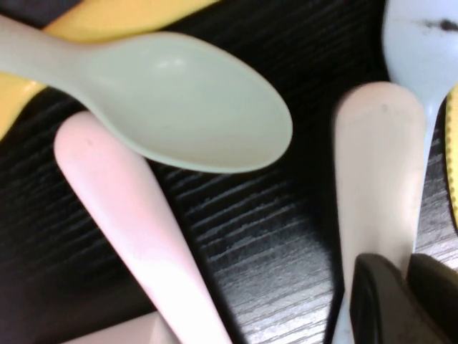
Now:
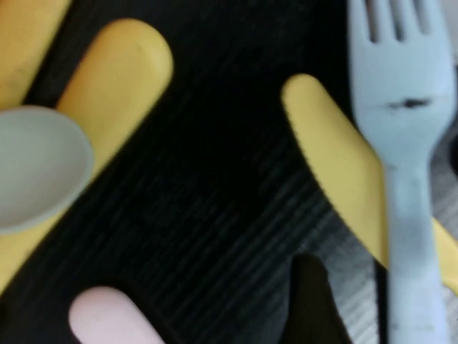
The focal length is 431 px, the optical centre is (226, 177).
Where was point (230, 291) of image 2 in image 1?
on the gripper
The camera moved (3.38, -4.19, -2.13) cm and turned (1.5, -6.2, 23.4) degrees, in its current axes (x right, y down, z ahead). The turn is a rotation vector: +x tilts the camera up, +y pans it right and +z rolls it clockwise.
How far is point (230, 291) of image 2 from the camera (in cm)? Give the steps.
Same point in image 1: it moves with the camera, so can't triangulate
Depth: about 9.0 cm
